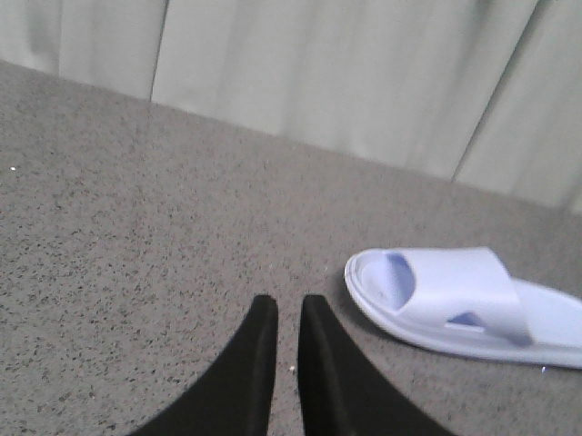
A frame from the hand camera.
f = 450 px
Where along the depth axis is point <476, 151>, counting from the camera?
62.7cm.
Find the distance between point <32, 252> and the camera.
32.1cm.
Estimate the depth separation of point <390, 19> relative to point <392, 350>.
20.6cm.
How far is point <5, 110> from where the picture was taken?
47.1cm.
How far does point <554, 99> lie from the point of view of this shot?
58.9cm.
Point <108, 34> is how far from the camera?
55.0cm.
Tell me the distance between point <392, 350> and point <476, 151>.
38.7cm.
